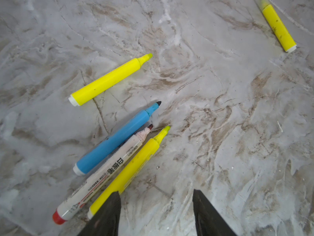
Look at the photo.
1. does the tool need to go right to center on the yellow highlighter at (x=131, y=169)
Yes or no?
No
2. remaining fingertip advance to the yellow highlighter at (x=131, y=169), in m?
That'd be 0.049 m.
